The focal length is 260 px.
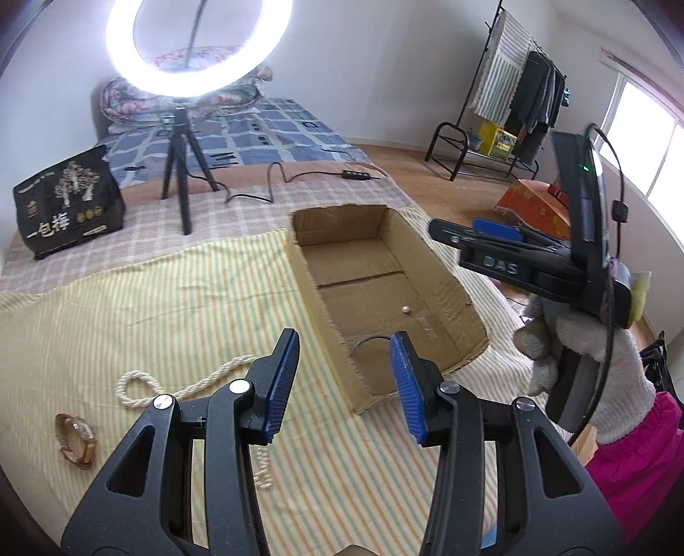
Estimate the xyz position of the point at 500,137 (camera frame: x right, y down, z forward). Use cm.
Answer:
(129.1, -108.0, 167.2)

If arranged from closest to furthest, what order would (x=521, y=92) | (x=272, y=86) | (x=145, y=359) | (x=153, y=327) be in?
1. (x=145, y=359)
2. (x=153, y=327)
3. (x=272, y=86)
4. (x=521, y=92)

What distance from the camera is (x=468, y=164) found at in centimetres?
212.9

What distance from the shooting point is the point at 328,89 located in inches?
55.16

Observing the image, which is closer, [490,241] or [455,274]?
[490,241]

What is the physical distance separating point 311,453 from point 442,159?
2.270 m

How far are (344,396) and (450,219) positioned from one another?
1225mm

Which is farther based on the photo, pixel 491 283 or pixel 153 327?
pixel 491 283

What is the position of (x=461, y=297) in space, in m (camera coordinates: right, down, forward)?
(0.149, 0.034, 0.307)

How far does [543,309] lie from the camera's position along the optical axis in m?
0.150

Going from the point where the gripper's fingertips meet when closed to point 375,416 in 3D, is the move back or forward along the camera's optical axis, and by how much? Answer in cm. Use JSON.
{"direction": "forward", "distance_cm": 10.6}

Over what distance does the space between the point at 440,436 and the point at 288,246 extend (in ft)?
1.006

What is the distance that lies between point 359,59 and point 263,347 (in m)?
1.773

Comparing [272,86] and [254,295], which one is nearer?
[254,295]

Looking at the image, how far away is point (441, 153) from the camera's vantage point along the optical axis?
2.034m

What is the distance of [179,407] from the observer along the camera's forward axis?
0.065 metres

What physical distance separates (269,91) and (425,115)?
1229 millimetres

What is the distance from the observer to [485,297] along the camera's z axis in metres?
0.398

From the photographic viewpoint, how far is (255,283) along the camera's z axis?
0.321 m

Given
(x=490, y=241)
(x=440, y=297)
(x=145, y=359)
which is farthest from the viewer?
(x=440, y=297)

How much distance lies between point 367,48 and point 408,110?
2.005 ft

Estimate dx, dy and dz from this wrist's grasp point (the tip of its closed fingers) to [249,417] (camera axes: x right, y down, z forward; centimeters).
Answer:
(-2.8, 1.0, -6.3)

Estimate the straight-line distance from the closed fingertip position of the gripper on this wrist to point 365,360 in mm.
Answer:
157

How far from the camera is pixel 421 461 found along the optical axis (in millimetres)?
206

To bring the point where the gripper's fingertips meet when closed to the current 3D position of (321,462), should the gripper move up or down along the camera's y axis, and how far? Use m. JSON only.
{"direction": "down", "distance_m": 0.142}

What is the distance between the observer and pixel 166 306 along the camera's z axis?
10.37 inches

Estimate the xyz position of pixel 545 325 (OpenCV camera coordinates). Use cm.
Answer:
(14.8, 4.1, 14.8)
